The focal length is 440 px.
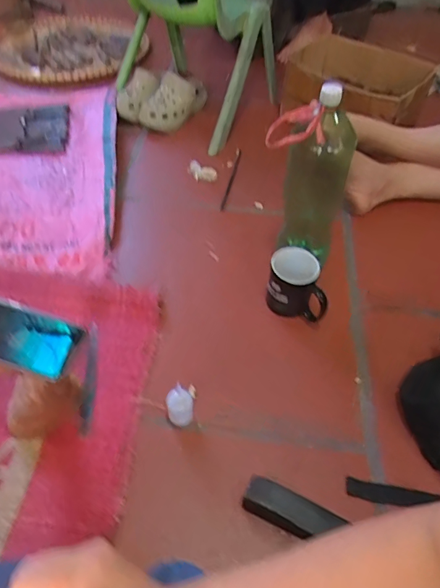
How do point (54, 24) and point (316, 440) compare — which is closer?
point (316, 440)

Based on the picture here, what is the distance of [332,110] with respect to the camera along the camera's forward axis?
2.051ft

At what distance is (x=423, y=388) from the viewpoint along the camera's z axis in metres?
0.657

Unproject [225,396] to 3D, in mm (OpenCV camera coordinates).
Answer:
(9, 159, 682)

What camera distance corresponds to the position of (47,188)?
0.972 m

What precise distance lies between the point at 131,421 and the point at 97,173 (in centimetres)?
58.4

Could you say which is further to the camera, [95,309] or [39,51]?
[39,51]

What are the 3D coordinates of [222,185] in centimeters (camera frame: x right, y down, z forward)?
(0.6, -24.7, 100.6)

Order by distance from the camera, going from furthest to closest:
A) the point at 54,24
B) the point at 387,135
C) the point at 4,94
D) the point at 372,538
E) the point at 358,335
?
the point at 54,24 > the point at 4,94 > the point at 387,135 > the point at 358,335 > the point at 372,538

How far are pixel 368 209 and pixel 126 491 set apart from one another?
2.456ft

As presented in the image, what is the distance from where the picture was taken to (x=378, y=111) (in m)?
1.026

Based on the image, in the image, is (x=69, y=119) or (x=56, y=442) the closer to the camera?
(x=56, y=442)

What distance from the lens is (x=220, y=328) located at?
75.2 cm

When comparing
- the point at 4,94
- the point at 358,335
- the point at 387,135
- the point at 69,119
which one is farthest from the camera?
the point at 4,94

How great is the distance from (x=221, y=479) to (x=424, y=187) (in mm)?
768

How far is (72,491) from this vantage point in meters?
0.582

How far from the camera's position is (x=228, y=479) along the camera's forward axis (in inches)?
23.73

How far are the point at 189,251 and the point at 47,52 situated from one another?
0.956 m

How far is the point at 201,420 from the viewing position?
65.7 cm

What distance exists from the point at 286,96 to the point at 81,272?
687 millimetres

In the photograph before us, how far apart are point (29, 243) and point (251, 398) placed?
20.88 inches

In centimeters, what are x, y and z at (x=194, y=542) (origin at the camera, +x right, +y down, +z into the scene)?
(-3.2, 31.3, 55.2)

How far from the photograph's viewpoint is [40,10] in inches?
61.80
